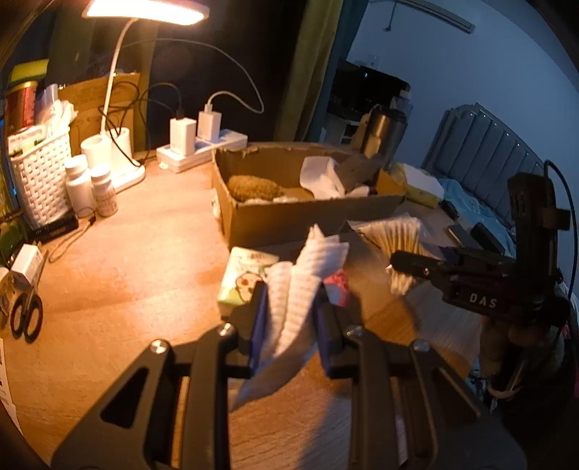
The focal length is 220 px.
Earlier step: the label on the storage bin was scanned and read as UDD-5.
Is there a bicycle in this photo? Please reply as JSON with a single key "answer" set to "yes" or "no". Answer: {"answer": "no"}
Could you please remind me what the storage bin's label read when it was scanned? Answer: It read UDD-5.
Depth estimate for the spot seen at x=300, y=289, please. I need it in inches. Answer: Looks like 4.2 inches.
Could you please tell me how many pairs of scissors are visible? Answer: There is one pair of scissors.
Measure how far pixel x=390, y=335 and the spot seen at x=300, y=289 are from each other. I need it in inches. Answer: Approximately 6.0 inches.
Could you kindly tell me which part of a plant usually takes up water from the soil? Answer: The roots usually take up water from the soil.
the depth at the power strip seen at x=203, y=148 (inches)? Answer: The camera is 13.9 inches from the power strip seen at x=203, y=148.
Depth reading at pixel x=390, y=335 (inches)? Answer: I'd say 7.6 inches.
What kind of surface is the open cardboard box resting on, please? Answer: A wooden table
